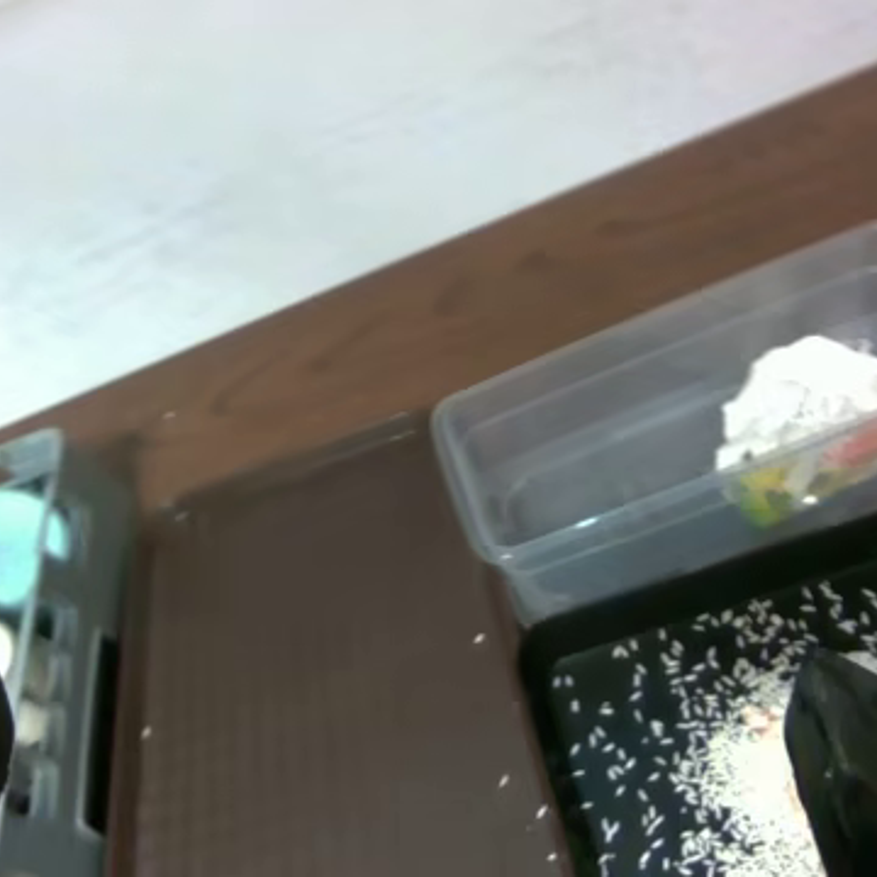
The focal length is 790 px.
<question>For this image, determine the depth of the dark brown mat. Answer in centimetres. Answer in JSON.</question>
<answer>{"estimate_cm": 55}</answer>
